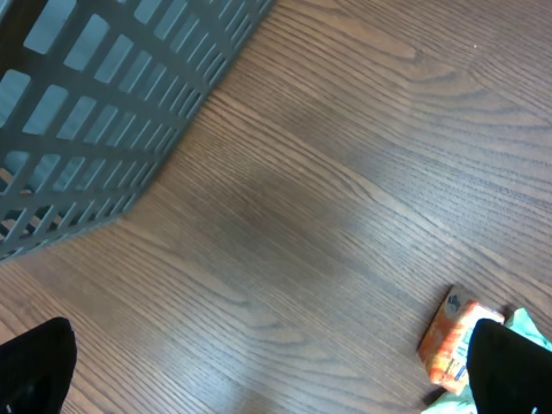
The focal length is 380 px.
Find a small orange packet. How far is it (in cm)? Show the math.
Location: (444, 344)
Endpoints: (432, 382), (478, 303)
Size in the image = sqrt((478 - 432)^2 + (382 - 303)^2) = 91 px
Physical size ≈ 7.4 cm
Depth = focal length * physical size / size in the image = 380 * 7.4 / 91 = 30.9 cm
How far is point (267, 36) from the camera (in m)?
0.360
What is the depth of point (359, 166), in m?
0.351
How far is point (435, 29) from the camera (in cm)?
33.4
